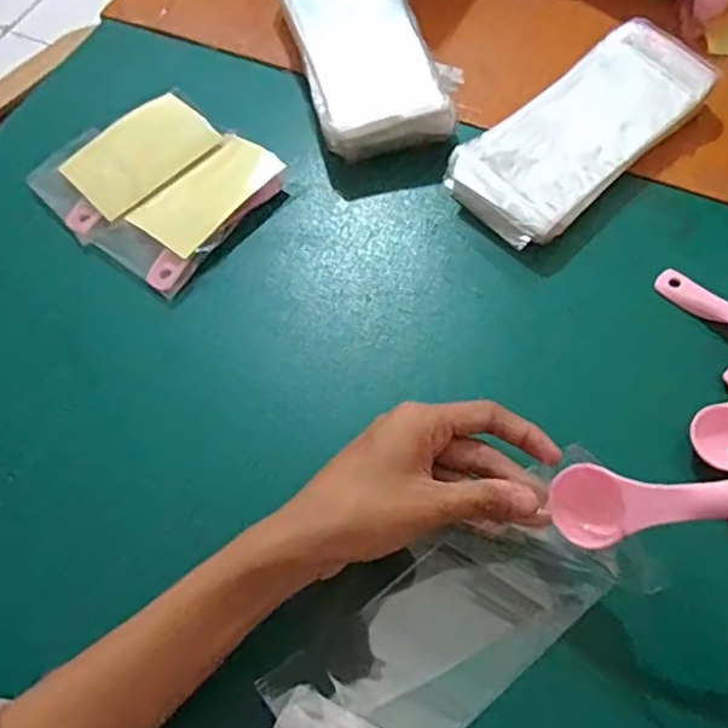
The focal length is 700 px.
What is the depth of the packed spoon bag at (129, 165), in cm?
46.8
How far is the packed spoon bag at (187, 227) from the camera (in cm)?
46.2
